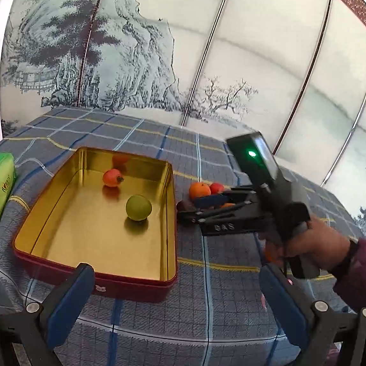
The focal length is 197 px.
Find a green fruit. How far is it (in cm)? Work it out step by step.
Position in the image: (138, 207)
Edges: (130, 219), (145, 197)
Size in the image = √((145 − 130)² + (219 − 197)²) = 27 px
Real size ≈ 3.8 cm
Depth = focal length × real size / size in the image = 197 × 3.8 / 27 = 27.7 cm
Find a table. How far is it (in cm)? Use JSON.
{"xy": [210, 310], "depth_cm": 20.9}
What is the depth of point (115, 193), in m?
0.322
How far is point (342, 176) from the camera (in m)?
0.949
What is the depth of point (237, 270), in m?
0.266
